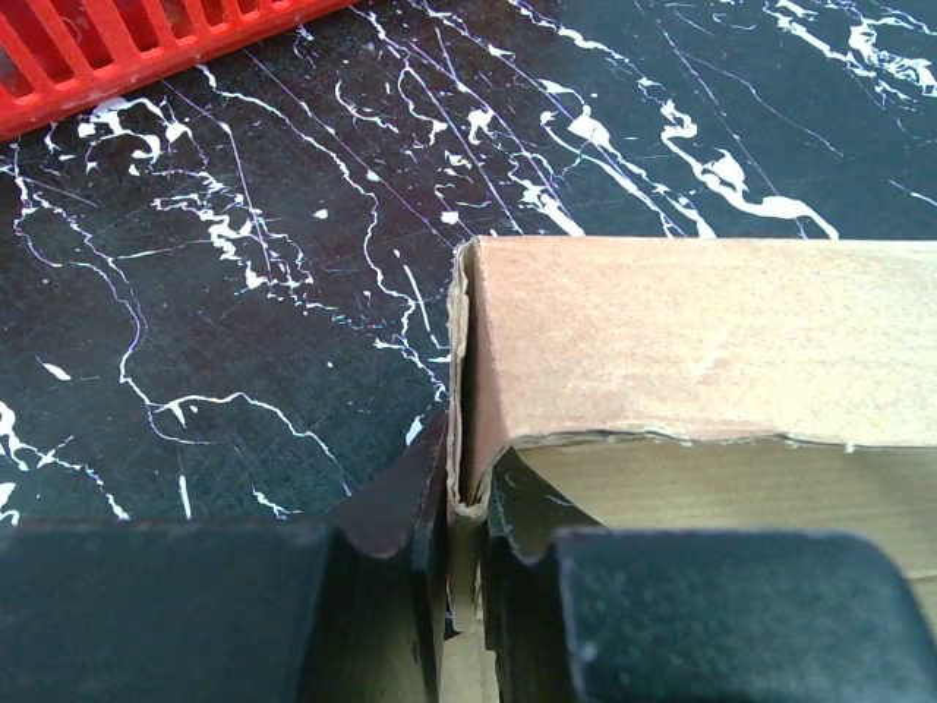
Right now, the box located at [684, 381] is 76 millimetres from the gripper tips.
The red basket located at [73, 54] lies to the gripper's left.
The range from the camera to the red basket located at [73, 54] is 201 millimetres.
